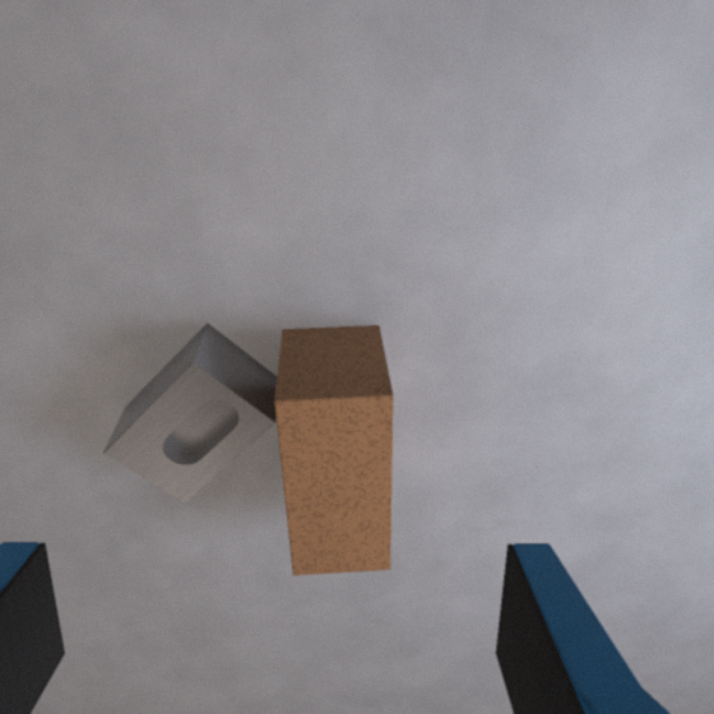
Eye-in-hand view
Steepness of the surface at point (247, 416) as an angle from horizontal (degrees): 0
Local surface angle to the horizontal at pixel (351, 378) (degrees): 90
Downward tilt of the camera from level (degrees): 60
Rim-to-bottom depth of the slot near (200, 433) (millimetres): 12
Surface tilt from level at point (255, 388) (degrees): 90
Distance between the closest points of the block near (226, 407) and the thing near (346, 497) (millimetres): 4
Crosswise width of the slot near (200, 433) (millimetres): 25
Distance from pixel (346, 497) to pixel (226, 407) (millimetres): 91
